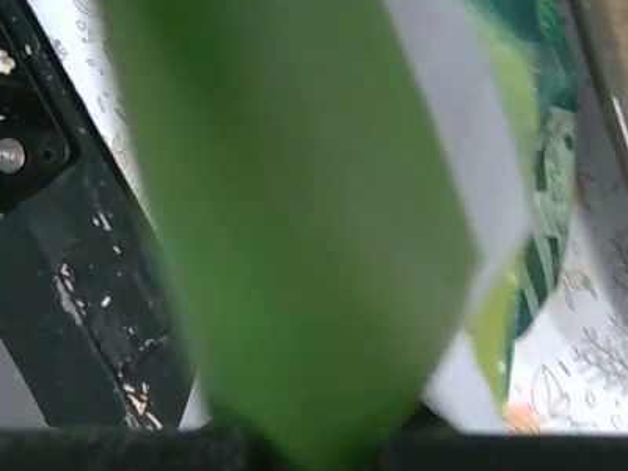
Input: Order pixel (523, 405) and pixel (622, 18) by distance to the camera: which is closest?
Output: pixel (622, 18)
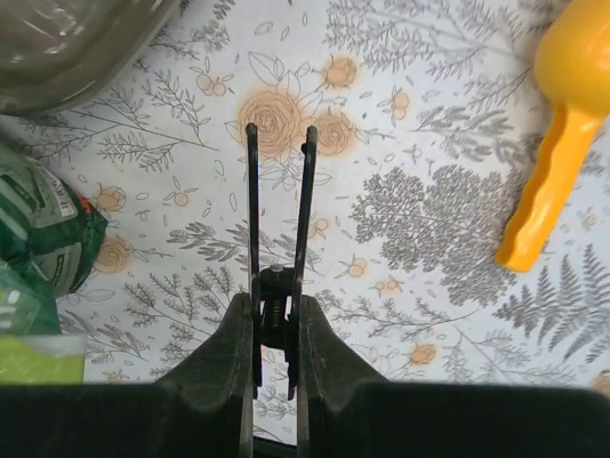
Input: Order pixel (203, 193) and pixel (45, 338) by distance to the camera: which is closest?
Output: pixel (45, 338)
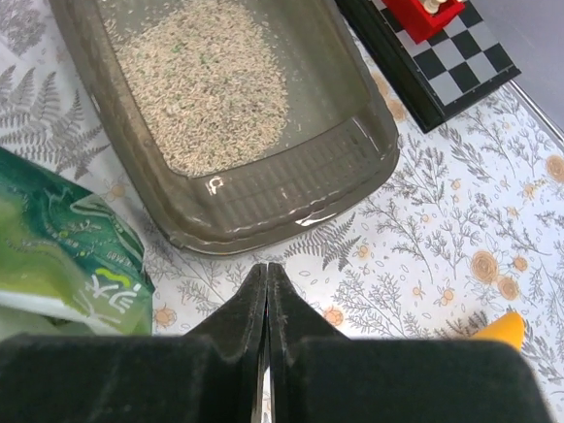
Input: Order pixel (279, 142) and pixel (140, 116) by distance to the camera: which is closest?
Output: pixel (140, 116)
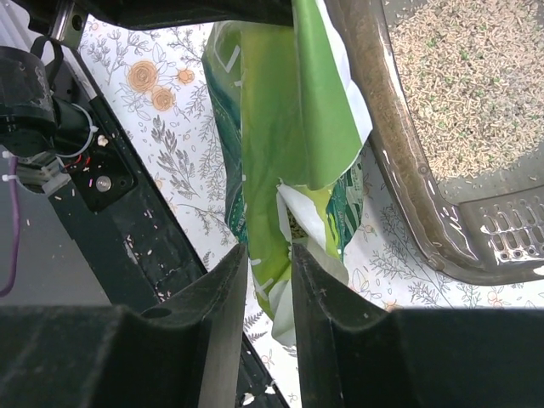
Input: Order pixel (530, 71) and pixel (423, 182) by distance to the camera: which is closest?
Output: pixel (423, 182)
